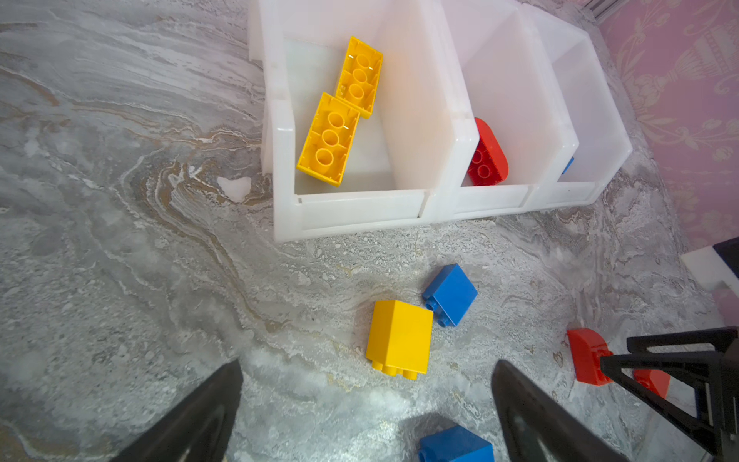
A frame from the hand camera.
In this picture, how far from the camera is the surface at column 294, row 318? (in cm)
The surface at column 294, row 318 sits 17.6 centimeters from the camera.

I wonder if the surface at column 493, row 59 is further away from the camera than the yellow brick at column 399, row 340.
yep

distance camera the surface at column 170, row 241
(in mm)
Measured from the camera, the surface at column 170, row 241 is 158 millimeters away.

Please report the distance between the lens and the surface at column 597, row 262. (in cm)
The surface at column 597, row 262 lies at roughly 34.0 centimeters from the camera.

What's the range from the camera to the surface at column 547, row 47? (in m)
The surface at column 547, row 47 has a depth from the camera of 0.294 meters.

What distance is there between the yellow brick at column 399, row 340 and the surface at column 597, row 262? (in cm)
Straight-line distance, the yellow brick at column 399, row 340 to the surface at column 597, row 262: 33.0 centimeters.

